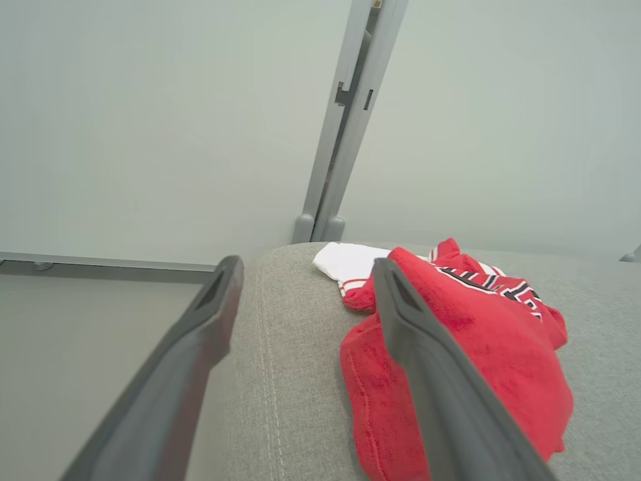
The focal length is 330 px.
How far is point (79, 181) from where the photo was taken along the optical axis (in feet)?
1.84

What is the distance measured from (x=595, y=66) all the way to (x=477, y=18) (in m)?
0.27

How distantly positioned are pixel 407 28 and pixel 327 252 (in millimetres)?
413

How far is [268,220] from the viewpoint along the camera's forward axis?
69.1cm

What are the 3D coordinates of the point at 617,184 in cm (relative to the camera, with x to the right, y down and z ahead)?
(70.0, -13.1, 79.7)

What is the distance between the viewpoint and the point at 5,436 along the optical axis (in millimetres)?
433

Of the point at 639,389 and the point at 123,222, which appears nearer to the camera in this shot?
the point at 639,389

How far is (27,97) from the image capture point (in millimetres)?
467

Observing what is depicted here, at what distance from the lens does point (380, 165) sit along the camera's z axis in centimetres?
66.5

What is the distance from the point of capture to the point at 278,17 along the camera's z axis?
48.8 centimetres

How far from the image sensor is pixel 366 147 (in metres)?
0.64

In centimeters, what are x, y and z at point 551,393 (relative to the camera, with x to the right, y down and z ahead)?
(11.5, 7.6, 16.8)

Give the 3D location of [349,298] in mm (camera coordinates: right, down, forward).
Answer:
(28, 56, 319)

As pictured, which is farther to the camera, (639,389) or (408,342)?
(639,389)

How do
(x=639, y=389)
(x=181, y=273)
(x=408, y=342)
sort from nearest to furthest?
(x=408, y=342) → (x=639, y=389) → (x=181, y=273)

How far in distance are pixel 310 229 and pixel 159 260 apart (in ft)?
1.11

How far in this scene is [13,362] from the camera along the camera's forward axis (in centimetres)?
51.9

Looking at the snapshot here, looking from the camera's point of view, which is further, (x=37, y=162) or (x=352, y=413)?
(x=37, y=162)

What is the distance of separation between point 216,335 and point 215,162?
56.6 cm

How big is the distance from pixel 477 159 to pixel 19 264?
3.397 feet

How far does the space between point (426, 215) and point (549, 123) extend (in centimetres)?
29.2

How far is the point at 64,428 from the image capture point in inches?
18.36

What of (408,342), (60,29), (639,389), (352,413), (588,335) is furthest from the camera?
(60,29)
